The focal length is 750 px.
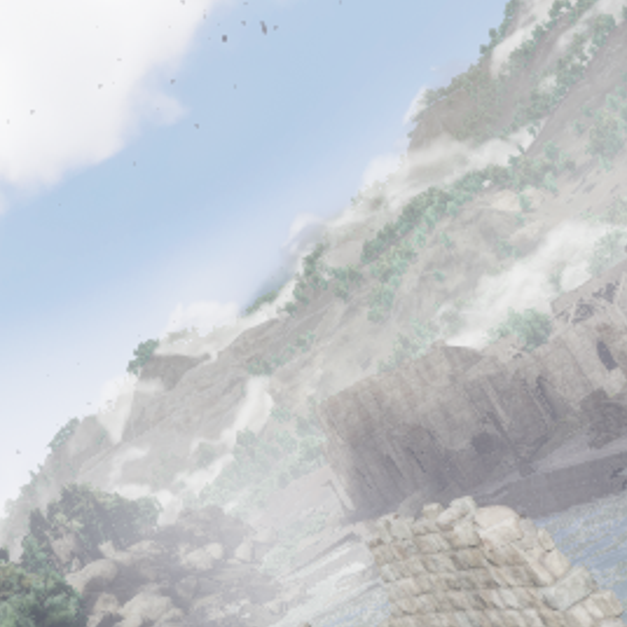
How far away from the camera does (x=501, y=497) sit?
2120 inches

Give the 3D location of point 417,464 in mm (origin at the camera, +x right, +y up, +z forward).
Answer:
(9204, -14334, 68766)

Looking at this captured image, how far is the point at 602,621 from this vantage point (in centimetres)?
1217

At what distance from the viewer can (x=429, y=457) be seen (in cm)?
6505

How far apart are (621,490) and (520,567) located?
32.0 meters

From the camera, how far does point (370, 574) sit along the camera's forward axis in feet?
188

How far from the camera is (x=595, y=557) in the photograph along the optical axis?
3424cm

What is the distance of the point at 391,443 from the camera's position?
70281 millimetres

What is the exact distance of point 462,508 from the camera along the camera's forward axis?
14.2 meters

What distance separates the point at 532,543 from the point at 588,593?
1140mm

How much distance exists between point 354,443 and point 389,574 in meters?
64.2

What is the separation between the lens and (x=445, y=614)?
15139mm

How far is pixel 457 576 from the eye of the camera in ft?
47.2

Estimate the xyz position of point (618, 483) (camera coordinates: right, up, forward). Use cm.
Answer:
(1677, -984, 4300)

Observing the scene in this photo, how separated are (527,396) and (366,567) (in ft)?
64.3

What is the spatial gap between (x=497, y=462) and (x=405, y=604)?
47545 millimetres

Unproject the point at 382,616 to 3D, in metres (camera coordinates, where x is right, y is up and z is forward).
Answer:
(3.95, -18.28, 43.48)

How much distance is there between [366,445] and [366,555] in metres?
12.2
